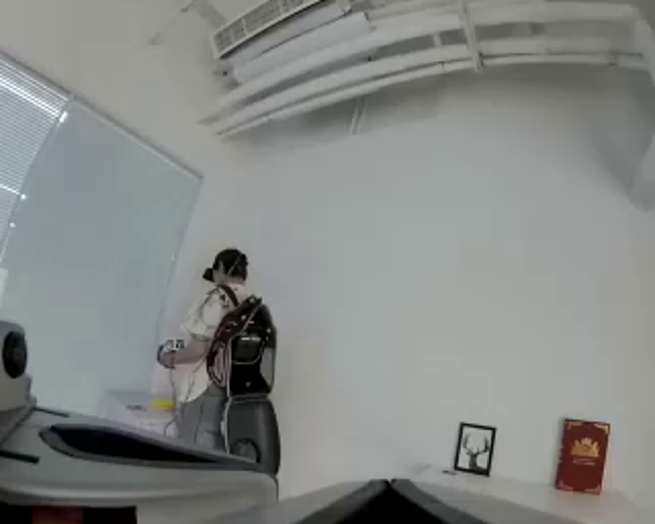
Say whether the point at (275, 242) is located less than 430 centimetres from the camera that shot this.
Yes.

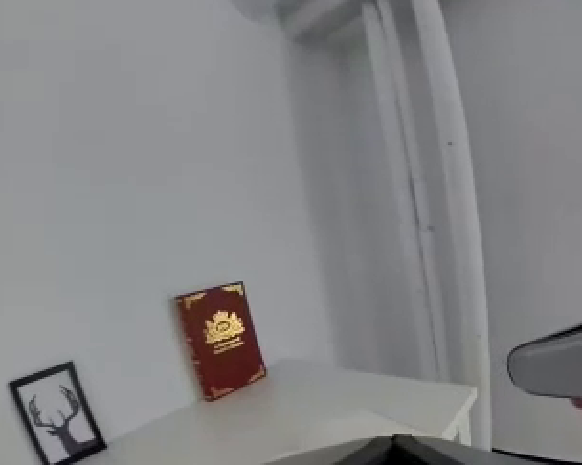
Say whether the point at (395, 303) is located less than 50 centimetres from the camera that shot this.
No.

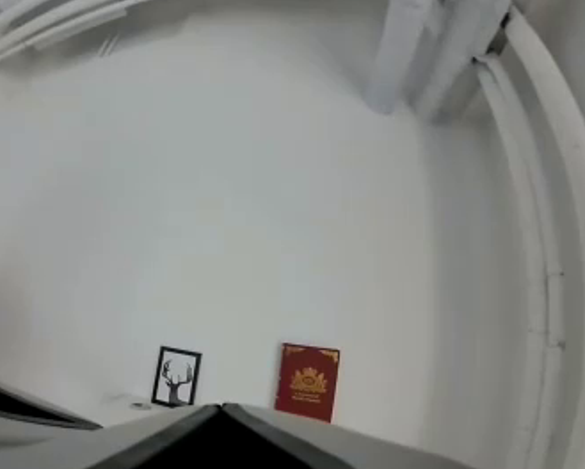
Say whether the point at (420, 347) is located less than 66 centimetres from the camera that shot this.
No.

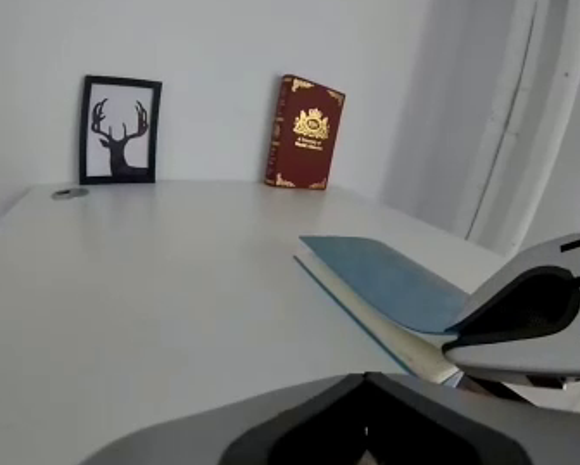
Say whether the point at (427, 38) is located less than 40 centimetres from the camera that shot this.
No.

